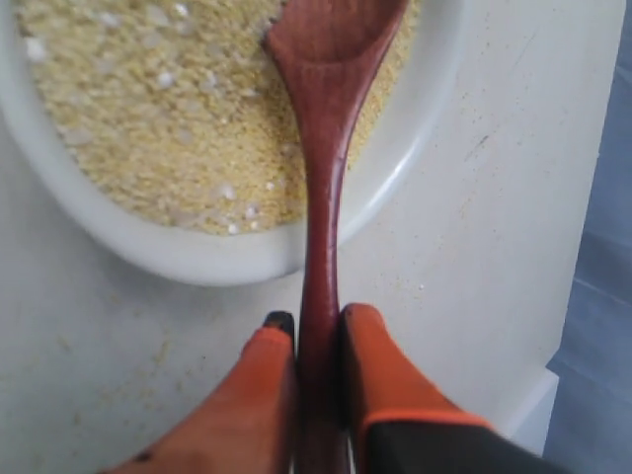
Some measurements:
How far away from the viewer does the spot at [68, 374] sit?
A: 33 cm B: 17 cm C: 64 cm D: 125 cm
B: 17 cm
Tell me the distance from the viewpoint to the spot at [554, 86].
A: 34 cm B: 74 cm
A: 34 cm
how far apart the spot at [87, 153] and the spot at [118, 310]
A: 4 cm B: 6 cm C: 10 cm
C: 10 cm
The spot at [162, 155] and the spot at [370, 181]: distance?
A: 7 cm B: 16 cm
A: 7 cm
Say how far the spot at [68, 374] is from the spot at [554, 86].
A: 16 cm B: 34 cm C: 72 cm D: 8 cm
B: 34 cm
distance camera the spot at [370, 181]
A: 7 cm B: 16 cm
B: 16 cm
